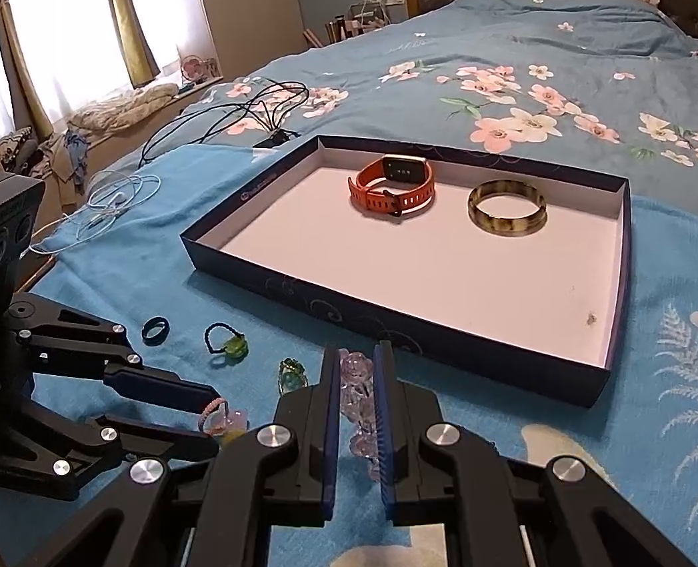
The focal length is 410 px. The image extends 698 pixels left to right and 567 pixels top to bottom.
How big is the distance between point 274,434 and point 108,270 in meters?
0.34

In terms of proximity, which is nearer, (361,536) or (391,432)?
(391,432)

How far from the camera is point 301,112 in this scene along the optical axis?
2.936 ft

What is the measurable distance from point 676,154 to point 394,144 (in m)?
0.51

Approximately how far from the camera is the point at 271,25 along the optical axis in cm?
240.4

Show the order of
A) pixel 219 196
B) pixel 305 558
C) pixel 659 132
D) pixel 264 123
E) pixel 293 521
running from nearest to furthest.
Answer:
pixel 293 521 → pixel 305 558 → pixel 219 196 → pixel 659 132 → pixel 264 123

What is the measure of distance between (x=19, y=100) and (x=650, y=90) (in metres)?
2.75

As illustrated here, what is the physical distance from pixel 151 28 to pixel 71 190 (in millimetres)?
1202

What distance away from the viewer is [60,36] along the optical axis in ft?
5.31

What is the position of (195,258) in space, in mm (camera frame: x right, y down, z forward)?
(-119, -18, 304)

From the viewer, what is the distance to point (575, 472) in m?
0.07

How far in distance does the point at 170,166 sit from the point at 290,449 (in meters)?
0.53

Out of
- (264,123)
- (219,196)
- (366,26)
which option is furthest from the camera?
(366,26)

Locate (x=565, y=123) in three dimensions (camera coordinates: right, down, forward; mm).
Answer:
(339, -245, 540)

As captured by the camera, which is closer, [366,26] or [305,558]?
[305,558]

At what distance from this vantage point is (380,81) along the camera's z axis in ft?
2.88

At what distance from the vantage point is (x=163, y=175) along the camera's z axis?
19.14 inches

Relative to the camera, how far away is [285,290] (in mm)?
250

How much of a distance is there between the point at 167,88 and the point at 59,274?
7.170ft

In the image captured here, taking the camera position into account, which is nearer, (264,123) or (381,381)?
(381,381)

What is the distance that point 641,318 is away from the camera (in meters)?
0.20

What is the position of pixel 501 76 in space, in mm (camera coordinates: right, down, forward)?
(307, -412, 707)

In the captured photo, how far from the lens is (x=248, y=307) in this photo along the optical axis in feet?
0.89
